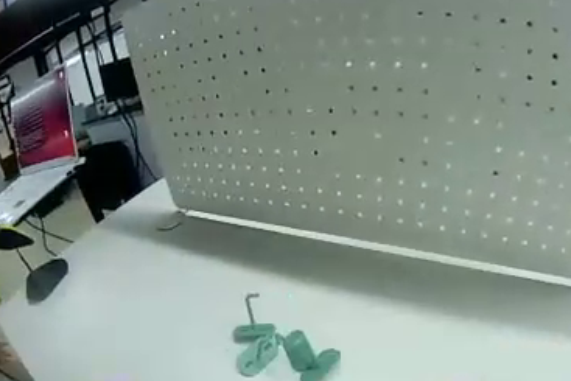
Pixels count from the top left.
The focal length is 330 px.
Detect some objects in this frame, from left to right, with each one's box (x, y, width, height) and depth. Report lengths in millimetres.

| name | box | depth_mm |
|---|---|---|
| black computer mouse | [26, 258, 42, 45] | 445 |
| large black monitor | [100, 58, 38, 43] | 2382 |
| green plastic part | [232, 323, 43, 21] | 333 |
| green plastic part | [236, 336, 42, 40] | 307 |
| green plastic part | [282, 330, 34, 42] | 296 |

